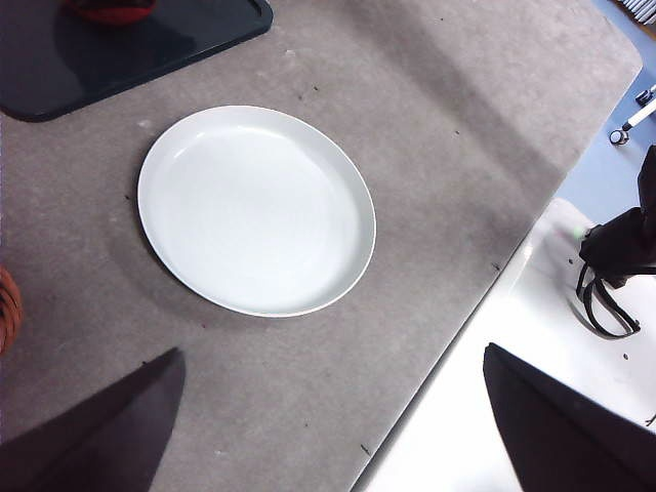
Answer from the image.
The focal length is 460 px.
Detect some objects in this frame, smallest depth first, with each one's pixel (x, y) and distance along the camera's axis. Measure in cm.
1. orange rope coil: [11, 312]; 22.9 cm
2. black tray: [54, 63]; 35.9 cm
3. white plate: [256, 211]; 37.3 cm
4. black device with strap: [622, 248]; 47.5 cm

